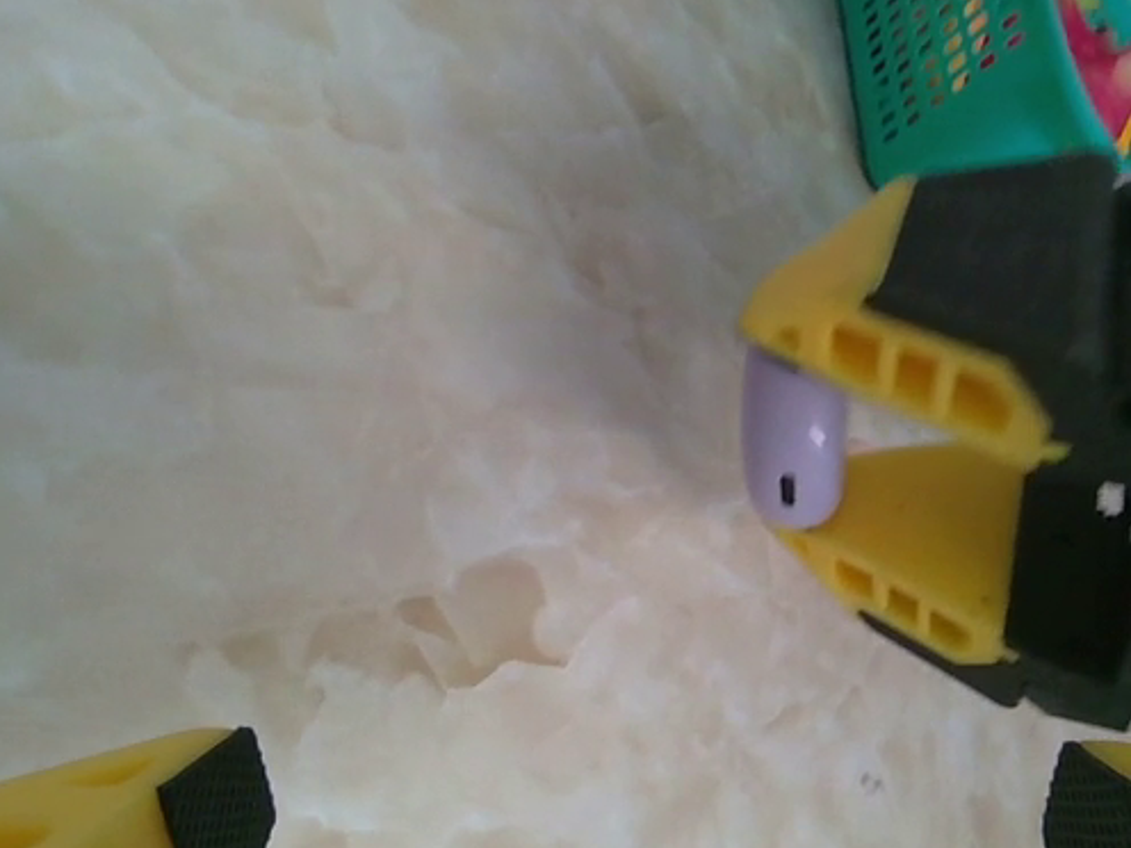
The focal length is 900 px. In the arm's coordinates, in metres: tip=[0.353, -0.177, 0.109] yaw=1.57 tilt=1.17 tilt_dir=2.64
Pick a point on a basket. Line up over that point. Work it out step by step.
Basket: at (974, 26)
Where the gripper would land: (236, 828)
Gap right in the picture ≈ 0.215 m
Gap up in the picture ≈ 0.337 m
Picture right, in the arm's axes = (cos(yaw), sin(yaw)) = (cos(1.57), sin(1.57)) = (0.001, 1.000)
Picture up, in the arm's axes = (-sin(yaw), cos(yaw)) = (-1.000, 0.001)
Move = gap right · picture right + gap up · picture up = 0.215 · (0.001, 1.000) + 0.337 · (-1.000, 0.001) = (-0.337, 0.215) m
Goal = tip + move = (0.353, -0.177) + (-0.337, 0.215) = (0.016, 0.038) m
Length of the move = √((-0.337)² + 0.215²) = 0.400 m
Lined up already (within 0.02 m)? 0.400 ≥ 0.02, so no
